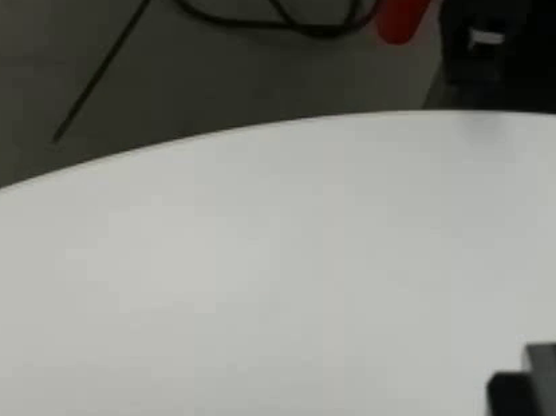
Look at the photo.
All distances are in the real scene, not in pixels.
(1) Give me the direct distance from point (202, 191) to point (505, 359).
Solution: A straight line from point (202, 191) to point (505, 359) would be 12.0 cm long.
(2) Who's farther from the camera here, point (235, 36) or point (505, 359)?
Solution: Depth comparison of point (235, 36) and point (505, 359): the farther is point (235, 36).
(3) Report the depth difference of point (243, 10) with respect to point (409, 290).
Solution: The difference in camera distance, point (243, 10) minus point (409, 290), is 96.7 cm.
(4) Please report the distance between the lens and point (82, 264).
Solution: The estimated depth of point (82, 264) from the camera is 33.1 cm.
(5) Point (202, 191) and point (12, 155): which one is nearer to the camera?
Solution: Point (202, 191) and point (12, 155) differ in depth, and the closer of them is point (202, 191).
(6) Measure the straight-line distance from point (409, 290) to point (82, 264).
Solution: Going straight from point (409, 290) to point (82, 264) covers 10.9 cm.
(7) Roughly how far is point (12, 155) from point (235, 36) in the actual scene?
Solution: Going straight from point (12, 155) to point (235, 36) covers 31.3 cm.
